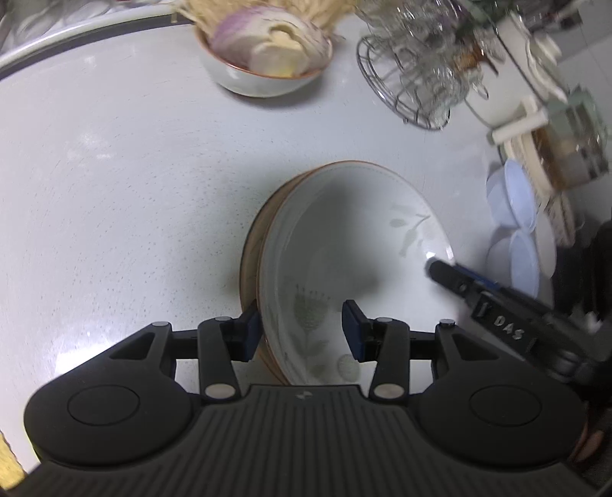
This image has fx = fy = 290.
Q: Which is further into the scene, the spot at pixel (102, 333) or the spot at pixel (160, 112)?
A: the spot at pixel (160, 112)
Q: What's the depth of the spot at pixel (511, 175) in this frame in centimeters?
A: 38.2 cm
Q: Of the spot at pixel (238, 202) and the spot at pixel (535, 184), is the latter farther from the camera? (yes/no)
A: yes
